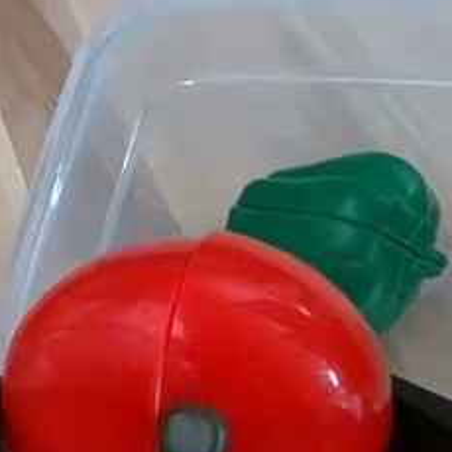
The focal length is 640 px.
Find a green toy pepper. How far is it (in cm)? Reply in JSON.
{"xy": [339, 228], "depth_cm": 15.7}
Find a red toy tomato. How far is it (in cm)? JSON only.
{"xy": [193, 437], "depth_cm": 8.0}
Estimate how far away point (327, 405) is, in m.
0.08
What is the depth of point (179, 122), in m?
0.23
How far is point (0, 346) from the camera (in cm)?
22.1
